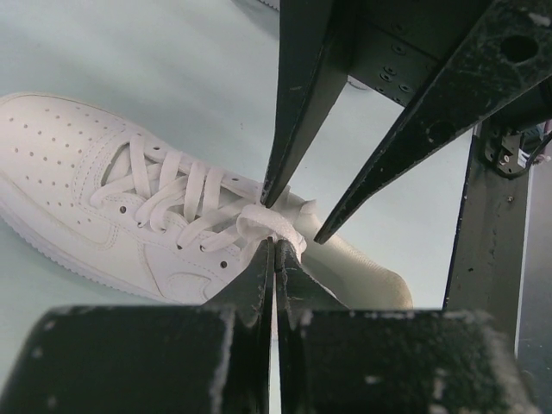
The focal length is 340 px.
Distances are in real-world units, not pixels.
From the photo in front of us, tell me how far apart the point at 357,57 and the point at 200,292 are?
0.146 m

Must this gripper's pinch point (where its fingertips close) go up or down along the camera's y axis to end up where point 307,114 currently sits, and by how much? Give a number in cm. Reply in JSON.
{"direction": "up", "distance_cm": 5.5}

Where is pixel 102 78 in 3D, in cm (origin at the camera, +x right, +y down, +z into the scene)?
(-13.9, -10.3, 26.2)

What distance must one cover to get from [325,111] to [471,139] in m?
0.385

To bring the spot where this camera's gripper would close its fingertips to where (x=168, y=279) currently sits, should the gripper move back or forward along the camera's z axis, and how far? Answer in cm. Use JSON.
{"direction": "forward", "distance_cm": 4.7}

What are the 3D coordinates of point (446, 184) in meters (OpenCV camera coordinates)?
(0.207, -0.031, 0.415)

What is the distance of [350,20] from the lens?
0.115 metres

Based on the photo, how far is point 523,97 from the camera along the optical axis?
0.445 meters

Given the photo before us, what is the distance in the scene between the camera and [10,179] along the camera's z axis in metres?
0.185

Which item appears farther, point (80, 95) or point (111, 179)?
point (80, 95)

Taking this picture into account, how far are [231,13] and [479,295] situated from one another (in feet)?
1.365

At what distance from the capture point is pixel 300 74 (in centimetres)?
11.9

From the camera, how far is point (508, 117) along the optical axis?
46.7cm

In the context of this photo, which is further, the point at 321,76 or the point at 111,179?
the point at 111,179

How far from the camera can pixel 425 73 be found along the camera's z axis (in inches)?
5.10

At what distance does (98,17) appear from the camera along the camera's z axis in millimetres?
270

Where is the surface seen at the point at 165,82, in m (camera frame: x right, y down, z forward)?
(-0.096, -0.108, 0.284)

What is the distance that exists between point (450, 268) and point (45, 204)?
395mm

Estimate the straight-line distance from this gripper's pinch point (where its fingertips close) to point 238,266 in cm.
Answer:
3.2

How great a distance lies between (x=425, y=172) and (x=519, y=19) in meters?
0.351

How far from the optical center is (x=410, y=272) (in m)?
0.362

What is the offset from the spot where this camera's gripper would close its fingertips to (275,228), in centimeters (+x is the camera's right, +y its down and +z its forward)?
(0.0, -0.9, 0.0)

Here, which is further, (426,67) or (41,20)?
(41,20)

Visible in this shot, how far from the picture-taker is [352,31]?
12.6 cm

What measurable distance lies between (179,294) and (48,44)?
21.4 centimetres

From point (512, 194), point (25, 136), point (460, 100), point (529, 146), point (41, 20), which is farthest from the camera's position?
point (529, 146)

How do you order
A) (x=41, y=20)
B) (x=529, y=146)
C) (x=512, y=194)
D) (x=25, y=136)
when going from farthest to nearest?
1. (x=529, y=146)
2. (x=512, y=194)
3. (x=41, y=20)
4. (x=25, y=136)
